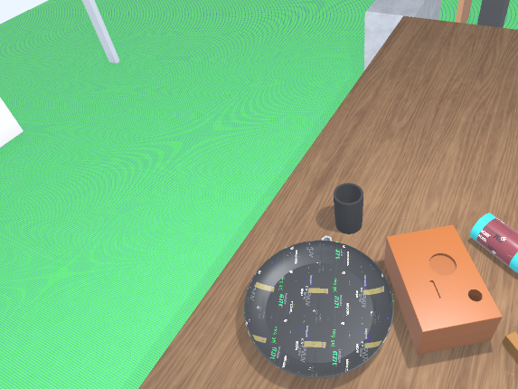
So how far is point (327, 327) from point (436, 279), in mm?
Around 192 millimeters
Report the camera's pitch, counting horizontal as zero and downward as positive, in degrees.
Around 46 deg
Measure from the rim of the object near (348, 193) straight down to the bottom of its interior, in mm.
Around 84 millimeters
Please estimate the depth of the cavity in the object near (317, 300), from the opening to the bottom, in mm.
Around 27 millimeters
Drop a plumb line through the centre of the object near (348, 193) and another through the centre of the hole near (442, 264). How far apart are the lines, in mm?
Around 209 millimeters
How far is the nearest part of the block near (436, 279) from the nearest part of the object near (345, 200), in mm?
Around 84 millimeters
